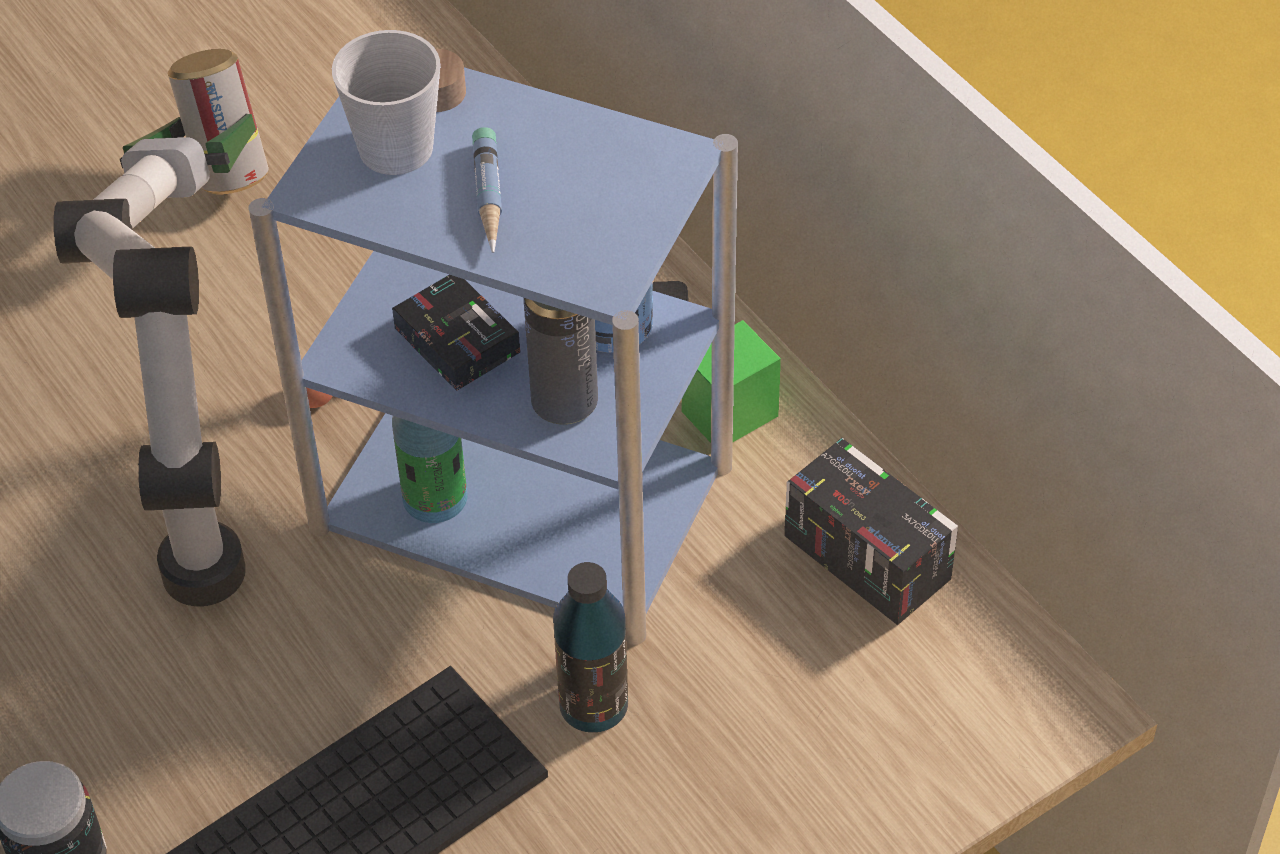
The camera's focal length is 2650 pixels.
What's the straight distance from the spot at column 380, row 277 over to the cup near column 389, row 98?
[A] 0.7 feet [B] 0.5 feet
[A]
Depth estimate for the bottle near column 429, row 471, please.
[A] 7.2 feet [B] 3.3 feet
[A]
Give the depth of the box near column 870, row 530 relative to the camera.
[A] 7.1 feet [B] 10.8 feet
[A]
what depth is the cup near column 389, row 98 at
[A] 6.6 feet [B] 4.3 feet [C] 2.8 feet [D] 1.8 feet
[A]
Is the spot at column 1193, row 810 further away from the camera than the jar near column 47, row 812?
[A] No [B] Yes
[B]
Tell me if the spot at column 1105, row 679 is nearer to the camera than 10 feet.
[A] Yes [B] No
[A]
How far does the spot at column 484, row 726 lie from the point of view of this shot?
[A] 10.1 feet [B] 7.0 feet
[B]
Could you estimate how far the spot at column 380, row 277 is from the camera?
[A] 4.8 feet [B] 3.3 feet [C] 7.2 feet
[C]
